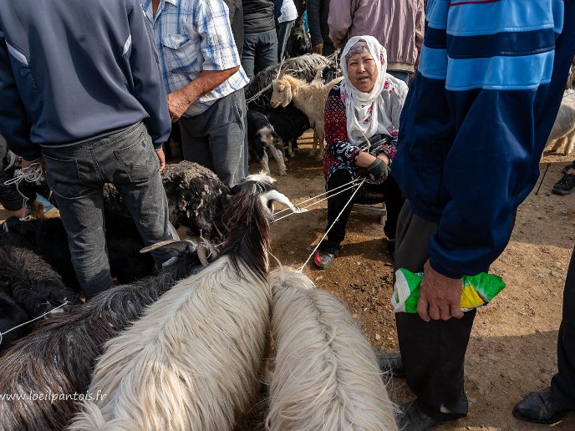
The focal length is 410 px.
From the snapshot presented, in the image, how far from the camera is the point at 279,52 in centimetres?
693

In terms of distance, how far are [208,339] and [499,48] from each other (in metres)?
1.56

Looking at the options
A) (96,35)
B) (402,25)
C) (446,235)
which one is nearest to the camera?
(446,235)

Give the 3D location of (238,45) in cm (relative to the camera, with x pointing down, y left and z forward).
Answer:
(-192, 55, 461)

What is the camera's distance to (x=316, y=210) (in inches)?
178

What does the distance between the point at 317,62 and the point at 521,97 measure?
5.59m

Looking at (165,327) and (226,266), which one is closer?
(165,327)

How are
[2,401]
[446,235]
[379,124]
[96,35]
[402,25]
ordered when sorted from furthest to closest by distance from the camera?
[402,25] > [379,124] > [96,35] > [2,401] > [446,235]

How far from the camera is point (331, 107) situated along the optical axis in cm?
354

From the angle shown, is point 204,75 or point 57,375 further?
point 204,75

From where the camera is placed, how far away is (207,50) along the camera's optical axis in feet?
9.56

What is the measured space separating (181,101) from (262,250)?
4.25ft

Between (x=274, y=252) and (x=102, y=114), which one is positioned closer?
(x=102, y=114)

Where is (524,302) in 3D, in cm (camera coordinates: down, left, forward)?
(65, -178, 307)

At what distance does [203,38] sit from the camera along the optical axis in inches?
116

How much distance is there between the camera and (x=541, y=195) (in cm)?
451

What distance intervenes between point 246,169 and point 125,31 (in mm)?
1918

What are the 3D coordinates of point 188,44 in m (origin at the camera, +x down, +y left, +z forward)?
(-1.26, 0.73, 3.01)

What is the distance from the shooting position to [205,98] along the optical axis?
3.20m

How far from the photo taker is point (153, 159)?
8.18 ft

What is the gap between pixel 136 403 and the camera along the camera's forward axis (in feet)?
4.91

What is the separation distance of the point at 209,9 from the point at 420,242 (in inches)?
89.3

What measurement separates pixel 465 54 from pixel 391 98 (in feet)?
8.08
